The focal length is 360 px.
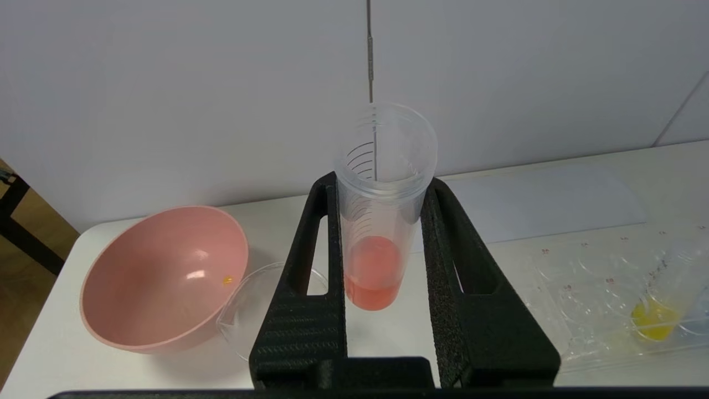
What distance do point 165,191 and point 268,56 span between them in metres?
0.223

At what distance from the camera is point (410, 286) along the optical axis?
0.379 meters

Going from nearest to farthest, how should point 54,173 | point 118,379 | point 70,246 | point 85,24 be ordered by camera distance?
1. point 85,24
2. point 118,379
3. point 54,173
4. point 70,246

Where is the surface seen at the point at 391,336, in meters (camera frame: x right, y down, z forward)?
(0.039, 0.135, 0.345)

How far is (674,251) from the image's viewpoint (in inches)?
15.11

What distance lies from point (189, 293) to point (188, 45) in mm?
250

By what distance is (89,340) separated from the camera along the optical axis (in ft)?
1.188

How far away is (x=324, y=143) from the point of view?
1.397ft

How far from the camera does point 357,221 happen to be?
119 mm

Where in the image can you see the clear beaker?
(243, 310)

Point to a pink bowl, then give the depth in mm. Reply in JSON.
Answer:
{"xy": [161, 277], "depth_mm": 384}

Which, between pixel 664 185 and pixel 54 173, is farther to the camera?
pixel 664 185

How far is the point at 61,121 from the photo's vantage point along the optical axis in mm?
359

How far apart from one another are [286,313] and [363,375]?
0.022m

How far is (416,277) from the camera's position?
1.263 ft

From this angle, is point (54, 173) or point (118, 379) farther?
point (54, 173)

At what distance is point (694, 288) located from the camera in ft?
0.853

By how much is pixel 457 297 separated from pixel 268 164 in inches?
15.17

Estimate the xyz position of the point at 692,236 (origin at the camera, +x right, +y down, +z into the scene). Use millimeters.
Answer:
(379, 45, 393)
